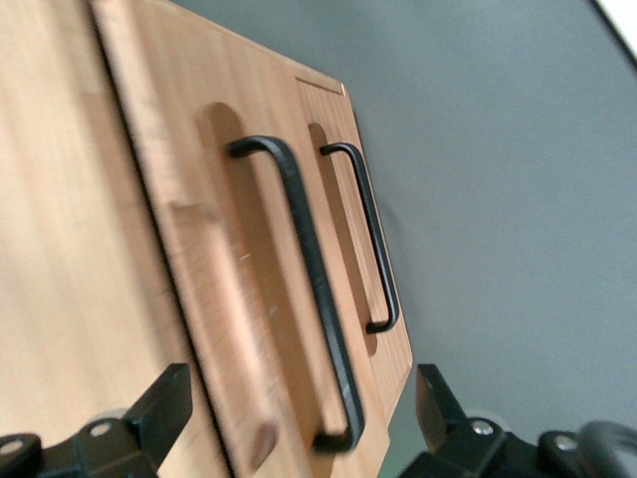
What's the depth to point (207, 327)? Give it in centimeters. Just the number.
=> 16.1
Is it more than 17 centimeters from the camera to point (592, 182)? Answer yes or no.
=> yes
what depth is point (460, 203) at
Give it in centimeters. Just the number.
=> 41.9
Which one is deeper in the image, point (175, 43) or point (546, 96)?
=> point (546, 96)
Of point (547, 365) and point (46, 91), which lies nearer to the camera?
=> point (46, 91)
